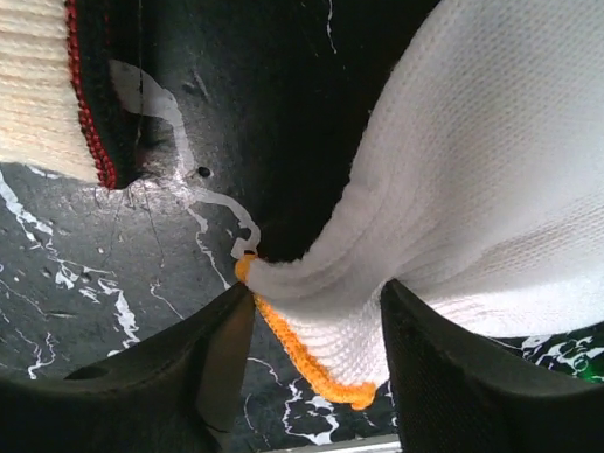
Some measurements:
Input: the camera and point column 252, row 290 more than 0.056 m apart?
1: No
2: Yes
Output: 2: Yes
Input: how far point column 191, row 175 from point column 358, row 266
1: 0.03 m
2: 0.05 m
3: 0.10 m
Output: 2: 0.05 m
Input: Any idea how far point column 536, row 139 is from point column 252, row 290?
1: 0.17 m
2: 0.32 m
3: 0.05 m
4: 0.09 m
Output: 4: 0.09 m
Input: How far does point column 437, row 122 sit from point column 165, row 431?
1: 0.16 m
2: 0.30 m
3: 0.05 m
4: 0.09 m
Output: 4: 0.09 m
Input: What's the camera's distance to point column 437, row 122?
1: 0.21 m
2: 0.11 m
3: 0.40 m
Output: 2: 0.11 m
